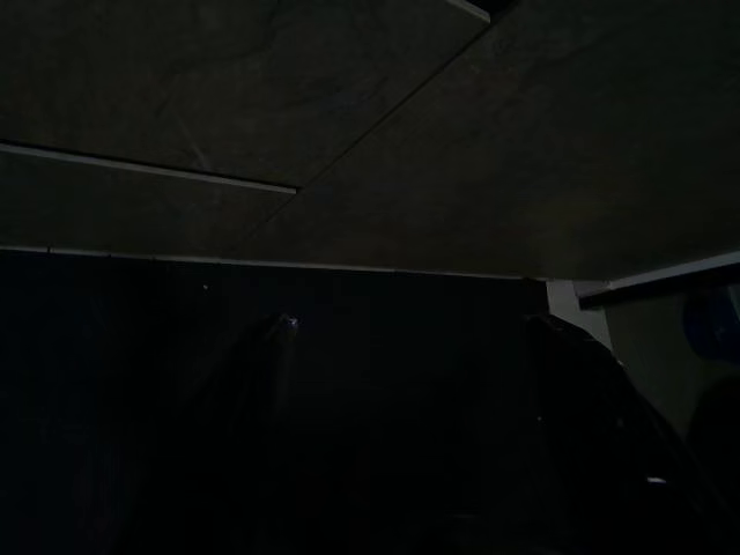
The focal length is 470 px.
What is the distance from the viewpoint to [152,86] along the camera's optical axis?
299mm

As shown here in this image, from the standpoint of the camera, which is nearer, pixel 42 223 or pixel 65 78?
pixel 65 78

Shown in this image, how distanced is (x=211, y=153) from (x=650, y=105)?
1.203ft

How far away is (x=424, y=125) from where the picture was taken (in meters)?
0.38

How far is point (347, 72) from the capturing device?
30.8 centimetres

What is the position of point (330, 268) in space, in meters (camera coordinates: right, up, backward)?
(-0.076, 0.001, -0.856)

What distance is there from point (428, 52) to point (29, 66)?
235 millimetres

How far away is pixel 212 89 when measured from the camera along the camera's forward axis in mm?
309

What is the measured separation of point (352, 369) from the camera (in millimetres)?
840

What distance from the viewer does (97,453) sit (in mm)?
621

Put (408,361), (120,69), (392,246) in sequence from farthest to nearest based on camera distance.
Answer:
(408,361) → (392,246) → (120,69)

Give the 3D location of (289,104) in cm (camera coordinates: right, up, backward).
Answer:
(-5.8, 11.7, -33.4)

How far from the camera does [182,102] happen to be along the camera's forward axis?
0.32 meters

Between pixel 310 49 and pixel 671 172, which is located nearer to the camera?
pixel 310 49

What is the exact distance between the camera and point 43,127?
32.7cm

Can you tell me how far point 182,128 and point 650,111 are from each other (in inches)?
15.06

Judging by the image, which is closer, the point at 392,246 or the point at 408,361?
the point at 392,246

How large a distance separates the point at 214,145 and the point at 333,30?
5.93 inches

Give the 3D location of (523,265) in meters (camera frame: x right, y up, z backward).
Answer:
(0.296, 0.007, -0.923)

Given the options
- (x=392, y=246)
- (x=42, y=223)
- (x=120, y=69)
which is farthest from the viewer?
(x=392, y=246)

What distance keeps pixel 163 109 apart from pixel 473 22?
21.0 centimetres

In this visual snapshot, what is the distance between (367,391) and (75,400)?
17.64 inches

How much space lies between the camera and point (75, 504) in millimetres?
596
